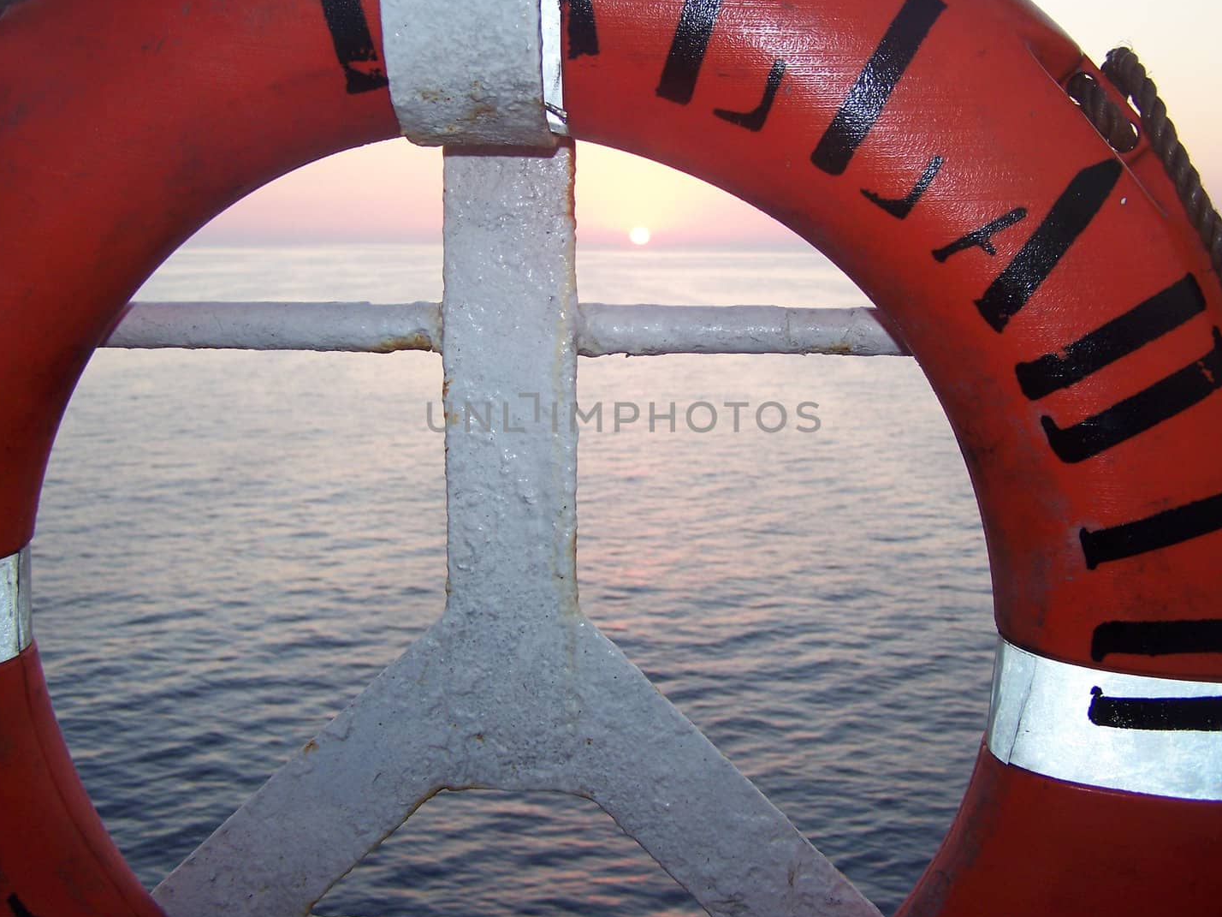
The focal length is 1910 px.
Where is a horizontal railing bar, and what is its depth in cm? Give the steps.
Position in the image: (281, 327)
Edges: (117, 324), (440, 327)
Size in pixels = √((440 - 117)² + (327 - 324)²) = 323 px
Physical size ≈ 17.0 cm
Distance from the camera = focal length · physical size / size in pixels = 1910 · 17.0 / 323 = 100.5 cm
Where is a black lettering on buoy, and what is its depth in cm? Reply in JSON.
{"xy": [1190, 636], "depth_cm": 87.3}
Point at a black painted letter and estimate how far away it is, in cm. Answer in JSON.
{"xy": [1177, 524], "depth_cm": 86.9}
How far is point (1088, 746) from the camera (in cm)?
89.2
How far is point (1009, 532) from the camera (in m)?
0.901
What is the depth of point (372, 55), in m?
0.883
